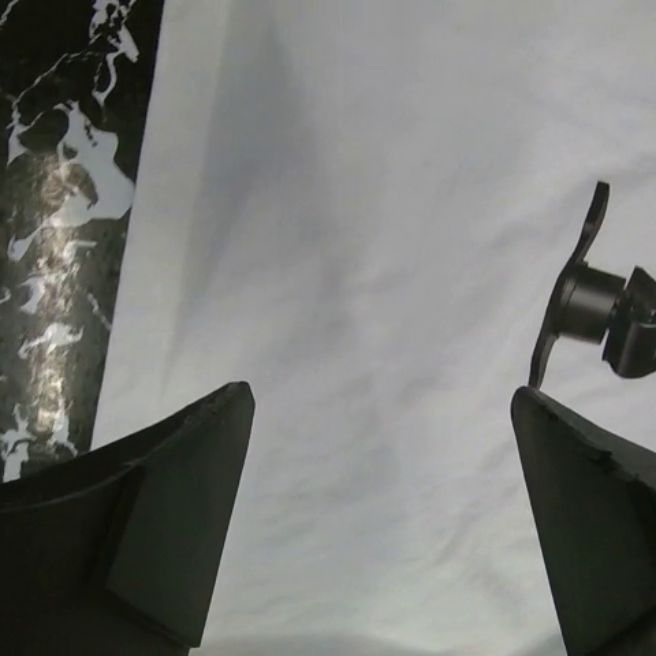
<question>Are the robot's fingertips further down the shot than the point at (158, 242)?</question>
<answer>Yes.</answer>
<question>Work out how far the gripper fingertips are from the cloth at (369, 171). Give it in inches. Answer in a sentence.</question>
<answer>The gap from the gripper tips to the cloth is around 4.3 inches.</answer>
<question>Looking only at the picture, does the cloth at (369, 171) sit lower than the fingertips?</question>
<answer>No.</answer>
